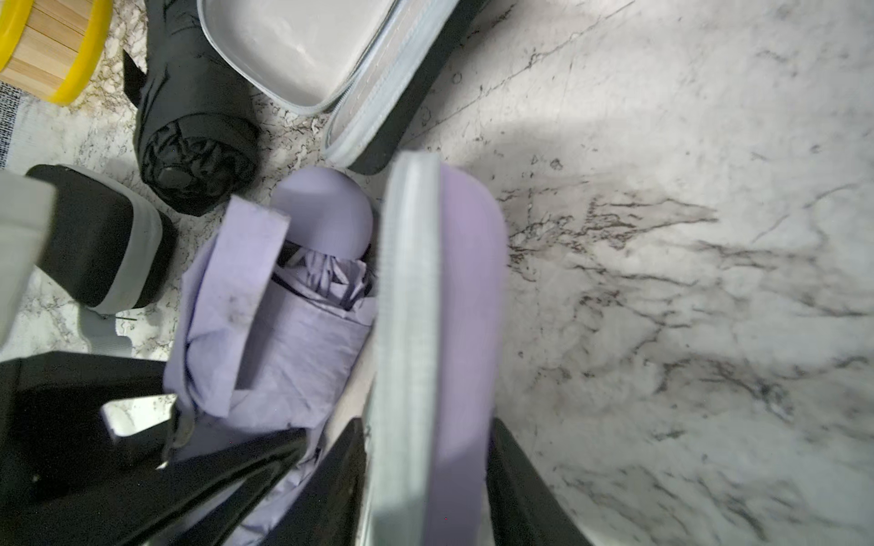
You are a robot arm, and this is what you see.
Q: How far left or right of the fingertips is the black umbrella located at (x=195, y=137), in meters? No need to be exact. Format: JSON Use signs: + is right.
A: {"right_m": -0.13}
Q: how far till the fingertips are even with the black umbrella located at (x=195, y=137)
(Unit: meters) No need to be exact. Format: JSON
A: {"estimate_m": 0.12}
